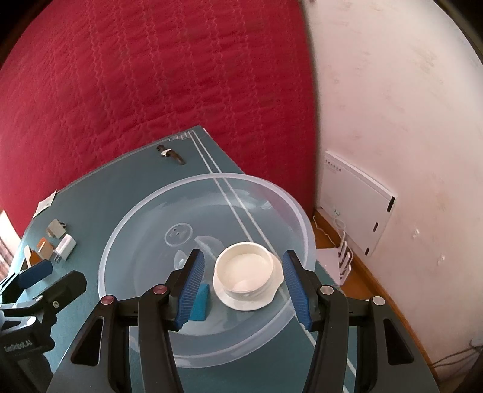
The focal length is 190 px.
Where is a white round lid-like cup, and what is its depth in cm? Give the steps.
Location: (244, 267)
Opposite edges: (219, 282), (270, 255)
Apparent size = sqrt((270 - 219)^2 + (282 - 255)^2) = 58 px
Real size ≈ 4.8 cm
Distance from the camera = focal length * real size / apparent size = 190 * 4.8 / 58 = 15.7 cm
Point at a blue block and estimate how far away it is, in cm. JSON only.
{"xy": [198, 313], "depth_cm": 13.9}
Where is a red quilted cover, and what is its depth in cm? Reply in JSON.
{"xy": [113, 77], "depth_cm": 38.9}
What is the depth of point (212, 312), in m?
0.145
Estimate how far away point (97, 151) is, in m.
0.501
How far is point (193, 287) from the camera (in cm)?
9.1
